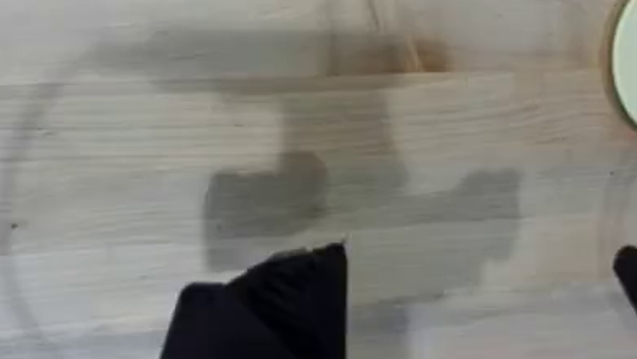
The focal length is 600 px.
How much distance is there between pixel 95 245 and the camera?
34.2cm

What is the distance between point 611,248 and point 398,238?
14.6 centimetres

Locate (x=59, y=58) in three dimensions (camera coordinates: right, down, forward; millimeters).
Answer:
(-137, -64, 329)

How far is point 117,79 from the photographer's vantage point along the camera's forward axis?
0.33m

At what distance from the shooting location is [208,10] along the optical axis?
33.6 centimetres

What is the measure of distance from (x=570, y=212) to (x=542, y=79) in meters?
0.09

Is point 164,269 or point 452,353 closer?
point 164,269

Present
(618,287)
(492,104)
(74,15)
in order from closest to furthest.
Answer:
(74,15) → (492,104) → (618,287)

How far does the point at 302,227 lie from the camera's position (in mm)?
356

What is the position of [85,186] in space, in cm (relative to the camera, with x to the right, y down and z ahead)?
(-12.9, 0.4, 33.8)

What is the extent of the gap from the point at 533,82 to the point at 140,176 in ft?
0.79

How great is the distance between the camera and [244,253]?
0.35 meters

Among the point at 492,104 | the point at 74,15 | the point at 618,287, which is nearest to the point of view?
the point at 74,15

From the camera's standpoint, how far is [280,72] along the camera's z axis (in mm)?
344

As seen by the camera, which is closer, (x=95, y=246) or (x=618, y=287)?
(x=95, y=246)

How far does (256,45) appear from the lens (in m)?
0.34

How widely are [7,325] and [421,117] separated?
0.27 meters

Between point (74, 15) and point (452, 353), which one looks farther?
point (452, 353)

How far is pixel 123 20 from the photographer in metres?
0.33

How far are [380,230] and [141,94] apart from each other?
0.518ft

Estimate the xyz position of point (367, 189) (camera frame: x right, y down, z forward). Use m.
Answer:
(0.030, 0.006, 0.358)

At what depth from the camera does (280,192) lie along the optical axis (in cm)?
35.2

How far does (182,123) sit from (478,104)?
0.574ft
